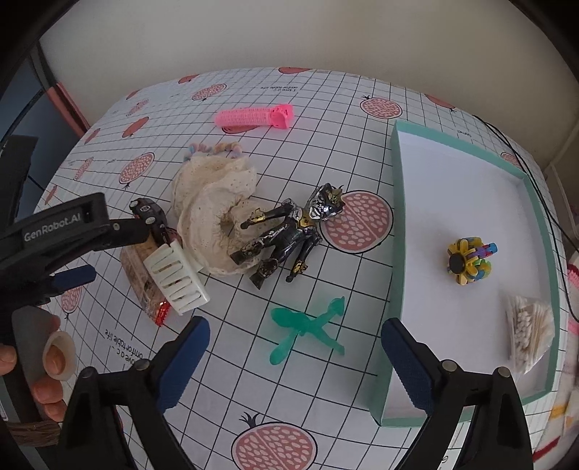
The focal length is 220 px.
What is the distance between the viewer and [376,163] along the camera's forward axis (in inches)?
8.49

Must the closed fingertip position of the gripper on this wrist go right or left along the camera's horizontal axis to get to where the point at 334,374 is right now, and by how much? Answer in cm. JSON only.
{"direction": "right", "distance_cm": 2.9}

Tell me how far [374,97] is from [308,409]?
407 millimetres

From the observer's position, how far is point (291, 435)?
0.421 feet

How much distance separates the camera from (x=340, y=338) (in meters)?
0.155

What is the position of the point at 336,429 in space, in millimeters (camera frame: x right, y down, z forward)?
(32, 132, 127)

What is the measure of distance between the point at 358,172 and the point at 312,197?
0.078m

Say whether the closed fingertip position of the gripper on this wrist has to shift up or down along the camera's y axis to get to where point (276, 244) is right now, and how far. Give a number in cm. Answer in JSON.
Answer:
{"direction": "up", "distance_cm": 4.4}

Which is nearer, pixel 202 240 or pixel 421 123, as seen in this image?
pixel 202 240

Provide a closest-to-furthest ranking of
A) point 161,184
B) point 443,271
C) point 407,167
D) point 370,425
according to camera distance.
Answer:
point 370,425 → point 443,271 → point 407,167 → point 161,184

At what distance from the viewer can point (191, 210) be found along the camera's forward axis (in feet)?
0.499

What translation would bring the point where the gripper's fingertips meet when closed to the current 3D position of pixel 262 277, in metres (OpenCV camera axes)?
(-0.025, -0.020, 0.036)

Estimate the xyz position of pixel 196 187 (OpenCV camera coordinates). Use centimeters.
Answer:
(-8.0, -5.5, 16.5)

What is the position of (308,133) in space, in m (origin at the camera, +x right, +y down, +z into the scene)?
(0.018, -0.148, 0.242)

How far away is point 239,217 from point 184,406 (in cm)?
17.0

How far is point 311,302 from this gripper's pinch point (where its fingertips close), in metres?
0.040

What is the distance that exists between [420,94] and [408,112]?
0.099 metres

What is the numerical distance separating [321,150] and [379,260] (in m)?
0.138

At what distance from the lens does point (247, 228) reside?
17.1cm

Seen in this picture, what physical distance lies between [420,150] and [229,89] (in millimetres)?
346

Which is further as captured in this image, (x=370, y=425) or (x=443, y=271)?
(x=443, y=271)

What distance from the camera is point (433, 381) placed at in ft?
0.187

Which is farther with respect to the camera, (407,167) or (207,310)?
(407,167)

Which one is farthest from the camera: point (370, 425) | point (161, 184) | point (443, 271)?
point (161, 184)

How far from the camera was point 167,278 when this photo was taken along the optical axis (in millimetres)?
138

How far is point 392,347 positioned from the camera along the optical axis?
9.0 cm

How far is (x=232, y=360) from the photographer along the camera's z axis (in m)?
0.155
